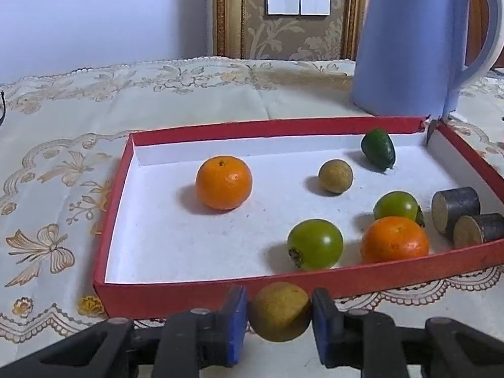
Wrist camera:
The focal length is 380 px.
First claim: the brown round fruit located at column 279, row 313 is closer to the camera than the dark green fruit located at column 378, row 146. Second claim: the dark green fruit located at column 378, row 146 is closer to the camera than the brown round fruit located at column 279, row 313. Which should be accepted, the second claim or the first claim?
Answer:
the first claim
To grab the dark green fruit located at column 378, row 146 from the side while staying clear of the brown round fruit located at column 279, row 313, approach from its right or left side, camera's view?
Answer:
right
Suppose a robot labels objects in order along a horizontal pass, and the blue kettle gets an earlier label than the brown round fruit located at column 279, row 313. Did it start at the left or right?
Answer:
right
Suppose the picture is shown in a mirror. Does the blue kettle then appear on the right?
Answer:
no
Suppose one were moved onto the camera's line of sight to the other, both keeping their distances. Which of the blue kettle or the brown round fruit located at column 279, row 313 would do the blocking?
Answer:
the brown round fruit
